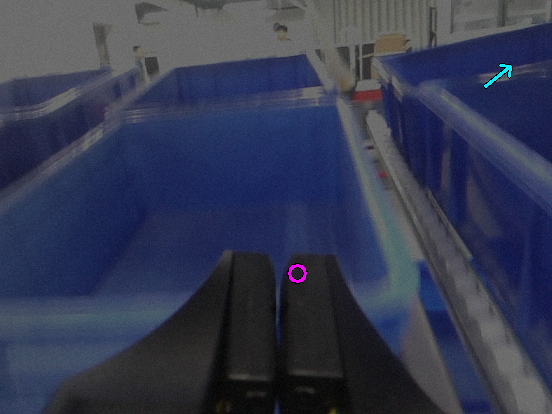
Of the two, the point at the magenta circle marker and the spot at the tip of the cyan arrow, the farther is the spot at the tip of the cyan arrow.
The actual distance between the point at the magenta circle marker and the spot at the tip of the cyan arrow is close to 88.8 cm.
